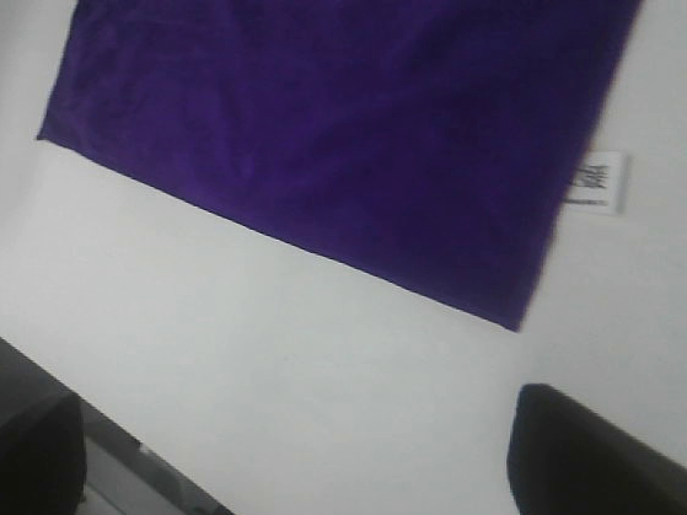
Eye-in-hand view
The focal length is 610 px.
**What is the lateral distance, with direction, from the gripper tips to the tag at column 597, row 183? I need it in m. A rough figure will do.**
right by 0.12 m

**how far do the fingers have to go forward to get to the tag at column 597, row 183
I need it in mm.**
134 mm

